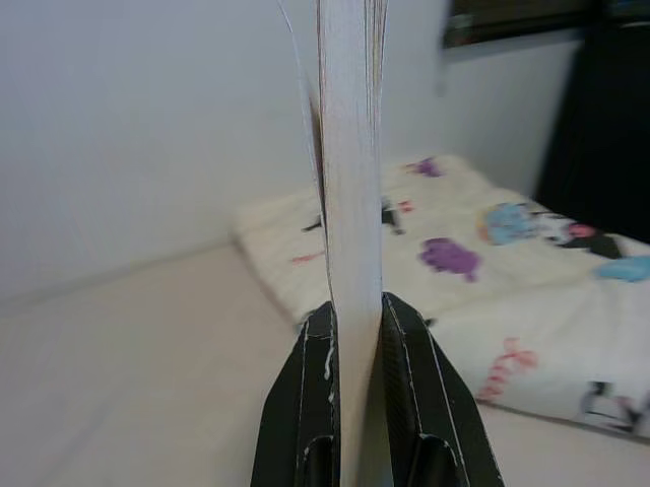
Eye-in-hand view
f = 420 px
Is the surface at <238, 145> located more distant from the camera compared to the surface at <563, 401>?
yes
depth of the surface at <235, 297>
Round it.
approximately 0.78 m
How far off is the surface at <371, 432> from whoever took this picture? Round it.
approximately 0.09 m
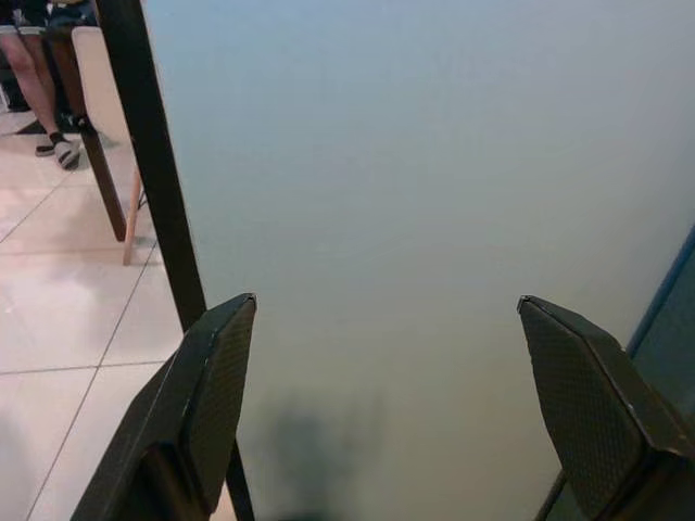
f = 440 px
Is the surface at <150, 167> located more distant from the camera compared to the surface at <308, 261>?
no
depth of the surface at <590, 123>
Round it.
approximately 0.31 m
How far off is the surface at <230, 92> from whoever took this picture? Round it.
approximately 0.27 m
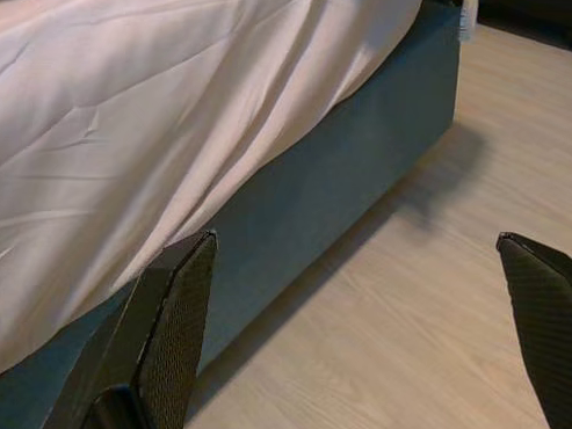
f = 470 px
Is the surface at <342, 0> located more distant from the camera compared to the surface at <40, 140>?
yes
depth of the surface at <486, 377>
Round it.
approximately 0.58 m
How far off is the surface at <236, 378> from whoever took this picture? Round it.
approximately 0.64 m
